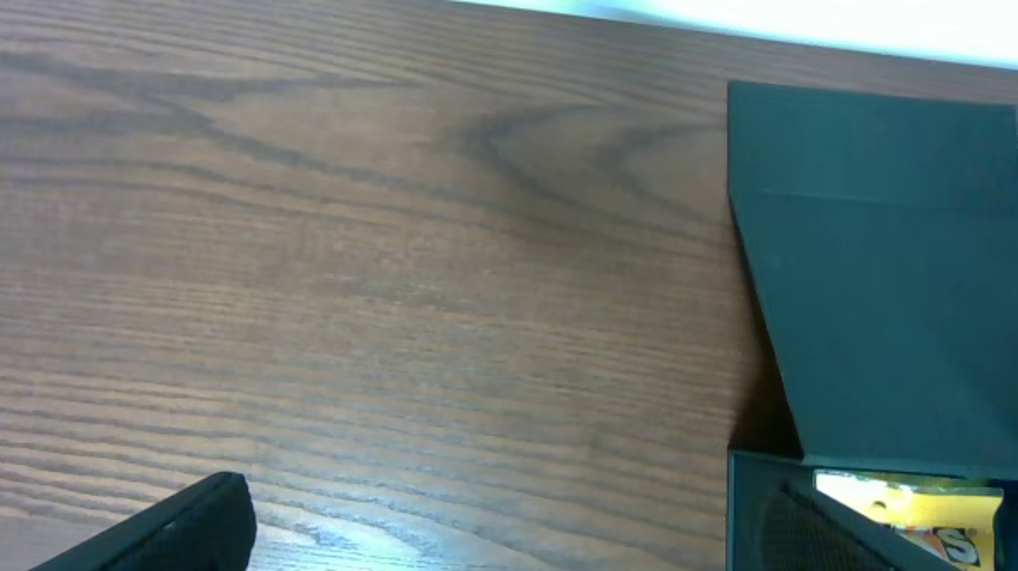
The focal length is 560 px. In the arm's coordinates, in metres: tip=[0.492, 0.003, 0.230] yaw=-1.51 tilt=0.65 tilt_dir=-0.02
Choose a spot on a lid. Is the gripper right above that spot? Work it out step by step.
Lid: at (895, 250)
Going straight down, the gripper lands at: (477, 443)
Gap right in the picture ~ 0.254 m
Gap up in the picture ~ 0.118 m
Picture right, in the arm's axes = (cos(yaw), sin(yaw)) = (cos(-1.51), sin(-1.51)) = (0.061, -0.998)
Picture up, in the arm's axes = (-sin(yaw), cos(yaw)) = (0.998, 0.061)
Move = gap right * picture right + gap up * picture up = 0.254 * (0.061, -0.998) + 0.118 * (0.998, 0.061) = (0.133, -0.246) m
Target = tip + move = (0.492, 0.003) + (0.133, -0.246) = (0.625, -0.243) m
Length of the move = sqrt(0.133**2 + (-0.246)**2) = 0.280 m
Lined up (within 0.02 m)? 0.280 >= 0.02, so no
